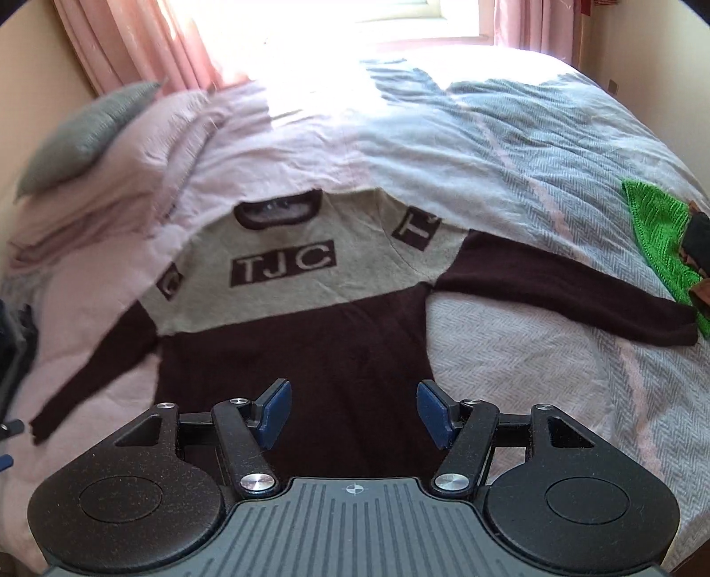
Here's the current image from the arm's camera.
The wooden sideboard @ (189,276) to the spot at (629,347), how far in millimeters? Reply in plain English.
No wooden sideboard in view, so I can't say.
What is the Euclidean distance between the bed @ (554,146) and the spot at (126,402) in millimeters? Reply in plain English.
Best guess: 899mm.
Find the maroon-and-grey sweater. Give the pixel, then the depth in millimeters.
(310,337), 396mm
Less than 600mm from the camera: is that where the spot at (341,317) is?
Yes.
